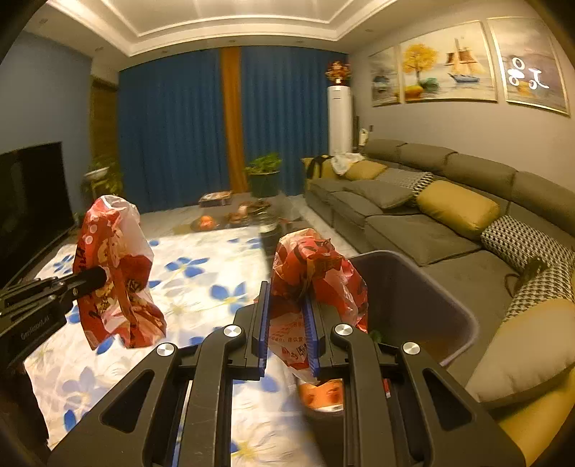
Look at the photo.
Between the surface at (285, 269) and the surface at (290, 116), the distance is 331 centimetres.
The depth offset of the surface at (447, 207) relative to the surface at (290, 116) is -174 centimetres.
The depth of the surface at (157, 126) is 252 centimetres.
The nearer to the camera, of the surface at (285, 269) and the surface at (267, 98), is the surface at (285, 269).
